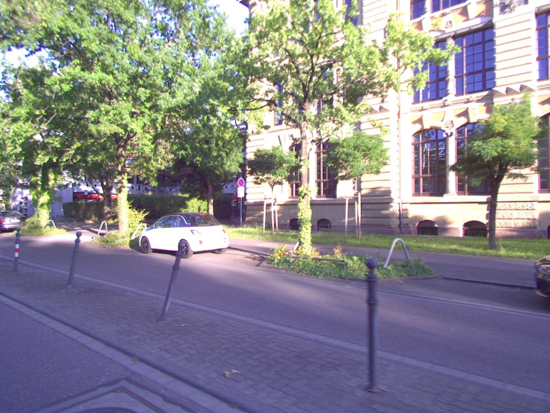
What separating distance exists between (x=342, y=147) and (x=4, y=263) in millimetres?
12415

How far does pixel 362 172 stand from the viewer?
52.2 feet

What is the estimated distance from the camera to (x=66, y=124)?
58.2 feet

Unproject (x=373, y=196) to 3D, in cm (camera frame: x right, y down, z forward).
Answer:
(535, -51, 2081)

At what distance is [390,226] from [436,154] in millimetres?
6301

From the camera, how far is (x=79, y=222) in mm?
40351

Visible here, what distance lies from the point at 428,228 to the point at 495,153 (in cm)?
861

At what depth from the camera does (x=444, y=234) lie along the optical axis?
63.5 ft

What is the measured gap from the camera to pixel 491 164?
44.1 feet

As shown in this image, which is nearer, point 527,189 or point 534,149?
point 534,149

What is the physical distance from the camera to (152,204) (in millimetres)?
31513

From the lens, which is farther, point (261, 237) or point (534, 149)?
point (261, 237)

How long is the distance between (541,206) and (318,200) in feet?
36.4

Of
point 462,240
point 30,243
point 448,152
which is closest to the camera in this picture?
point 462,240

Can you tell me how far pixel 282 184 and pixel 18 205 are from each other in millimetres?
48742

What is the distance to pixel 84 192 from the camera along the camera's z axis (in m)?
53.8

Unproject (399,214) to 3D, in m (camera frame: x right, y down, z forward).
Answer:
(6.67, 0.40, 20.58)

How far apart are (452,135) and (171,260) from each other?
1501 cm

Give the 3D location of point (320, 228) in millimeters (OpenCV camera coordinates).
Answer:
(2776, 1285, 23228)

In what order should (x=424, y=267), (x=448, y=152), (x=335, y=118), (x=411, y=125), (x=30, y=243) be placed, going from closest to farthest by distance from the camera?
(x=424, y=267)
(x=335, y=118)
(x=30, y=243)
(x=411, y=125)
(x=448, y=152)

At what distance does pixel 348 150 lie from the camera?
15.5 metres

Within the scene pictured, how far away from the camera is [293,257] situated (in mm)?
10932

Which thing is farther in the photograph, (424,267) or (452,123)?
(452,123)
